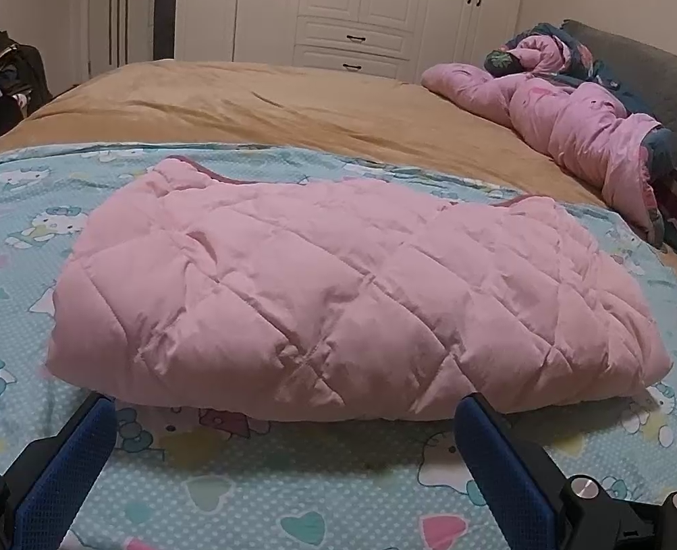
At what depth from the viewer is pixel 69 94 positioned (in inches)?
37.61

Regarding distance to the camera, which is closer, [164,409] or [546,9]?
[164,409]

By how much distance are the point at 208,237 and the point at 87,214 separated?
0.295m

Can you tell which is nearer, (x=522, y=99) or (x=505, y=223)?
(x=505, y=223)

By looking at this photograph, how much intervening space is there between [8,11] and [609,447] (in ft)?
9.921

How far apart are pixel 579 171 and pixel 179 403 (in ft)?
3.917

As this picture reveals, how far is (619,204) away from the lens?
872mm

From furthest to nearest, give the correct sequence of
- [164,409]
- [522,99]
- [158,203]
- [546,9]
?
[546,9], [522,99], [158,203], [164,409]

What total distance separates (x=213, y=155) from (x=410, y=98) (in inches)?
42.75

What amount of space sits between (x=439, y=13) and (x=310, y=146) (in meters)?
2.356

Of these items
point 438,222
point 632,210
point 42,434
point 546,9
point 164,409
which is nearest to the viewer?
point 42,434

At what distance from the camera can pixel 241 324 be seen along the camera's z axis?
23.6cm

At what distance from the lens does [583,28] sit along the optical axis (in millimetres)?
1688

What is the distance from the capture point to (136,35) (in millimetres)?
2368

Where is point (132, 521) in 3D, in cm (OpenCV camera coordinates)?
(-12.2, 15.3, 20.0)

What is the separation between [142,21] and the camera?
7.518ft

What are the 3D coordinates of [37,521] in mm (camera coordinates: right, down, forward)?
(-57, 49, 55)

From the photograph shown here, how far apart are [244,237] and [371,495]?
0.203 m

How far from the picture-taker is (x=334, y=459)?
0.894 feet

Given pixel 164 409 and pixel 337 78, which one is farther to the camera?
pixel 337 78

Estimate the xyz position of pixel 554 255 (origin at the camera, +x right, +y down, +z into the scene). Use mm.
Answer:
(216, -20, 375)

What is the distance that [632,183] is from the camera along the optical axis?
0.789 m

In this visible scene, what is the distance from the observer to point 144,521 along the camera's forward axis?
0.666 feet
